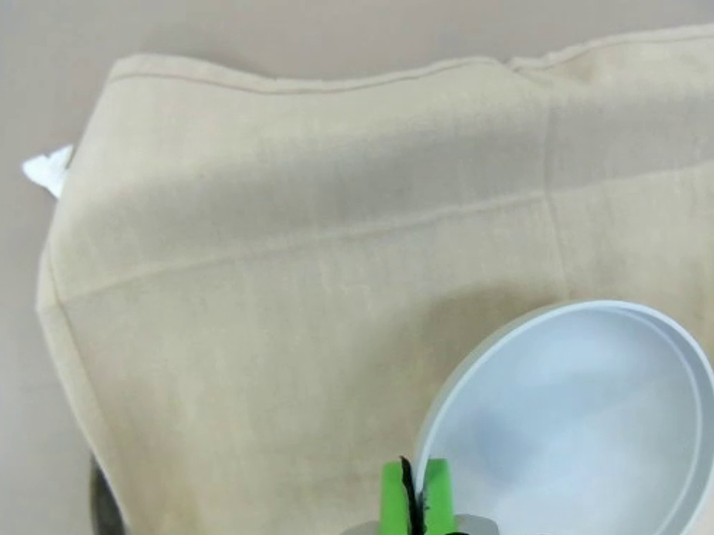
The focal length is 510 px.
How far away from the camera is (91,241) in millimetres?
173

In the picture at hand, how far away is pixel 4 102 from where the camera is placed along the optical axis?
0.564 ft

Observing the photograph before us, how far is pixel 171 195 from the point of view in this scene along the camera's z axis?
0.587ft

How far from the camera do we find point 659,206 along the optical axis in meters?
0.198

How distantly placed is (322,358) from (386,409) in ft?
0.105

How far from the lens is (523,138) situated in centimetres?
19.3

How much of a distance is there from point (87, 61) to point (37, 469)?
0.167m

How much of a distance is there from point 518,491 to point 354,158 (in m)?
0.135

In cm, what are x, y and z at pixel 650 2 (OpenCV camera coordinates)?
(14.8, -14.0, 21.0)

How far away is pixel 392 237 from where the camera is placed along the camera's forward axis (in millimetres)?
186

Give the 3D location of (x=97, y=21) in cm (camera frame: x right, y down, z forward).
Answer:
(-10.7, -10.2, 17.7)

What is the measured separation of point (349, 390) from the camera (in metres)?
0.190

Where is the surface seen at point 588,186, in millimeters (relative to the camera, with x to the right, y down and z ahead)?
(93, -34, 194)

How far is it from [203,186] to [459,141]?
9.7cm

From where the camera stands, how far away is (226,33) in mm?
184

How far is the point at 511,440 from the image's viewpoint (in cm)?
16.3

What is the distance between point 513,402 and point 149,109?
168 millimetres

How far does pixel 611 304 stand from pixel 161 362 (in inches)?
6.17
